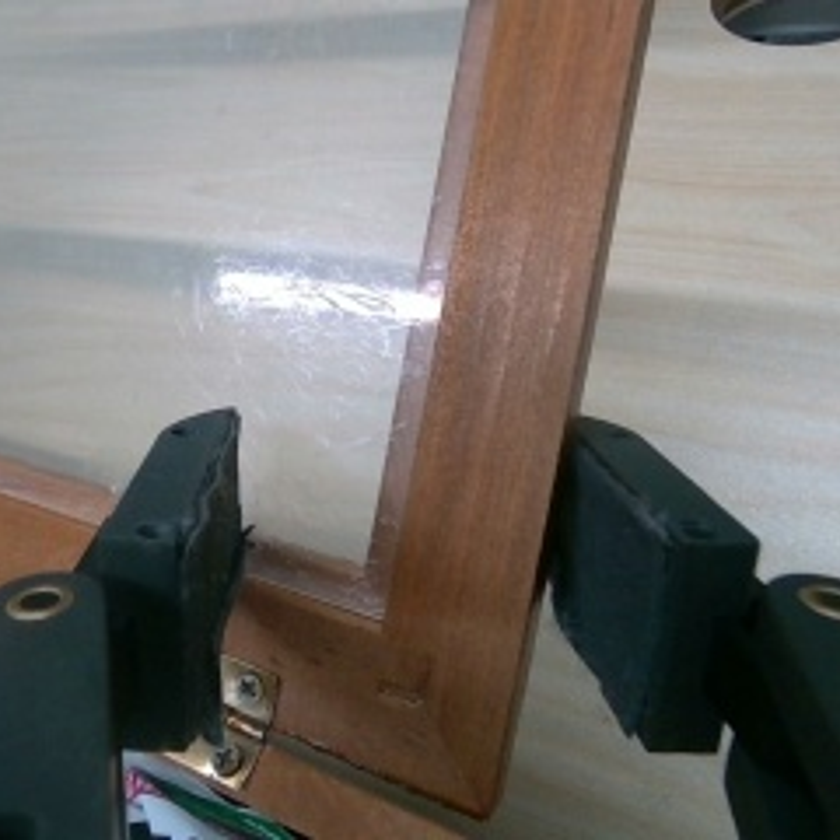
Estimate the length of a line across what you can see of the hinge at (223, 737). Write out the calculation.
True size ≈ 1.4 cm
Opposite edges: (204, 776), (257, 670)
Size in the image = √((257 - 204)² + (776 - 670)²) = 119 px
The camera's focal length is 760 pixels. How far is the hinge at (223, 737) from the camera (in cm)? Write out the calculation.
Depth = focal length · true size / size in the image = 760 · 1.4 / 119 = 8.9 cm
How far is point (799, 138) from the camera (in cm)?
18.4
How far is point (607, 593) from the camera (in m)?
0.082
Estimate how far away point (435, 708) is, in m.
0.081
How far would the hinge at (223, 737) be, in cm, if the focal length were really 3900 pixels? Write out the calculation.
Depth = focal length · true size / size in the image = 3900 · 1.4 / 119 = 45.9 cm
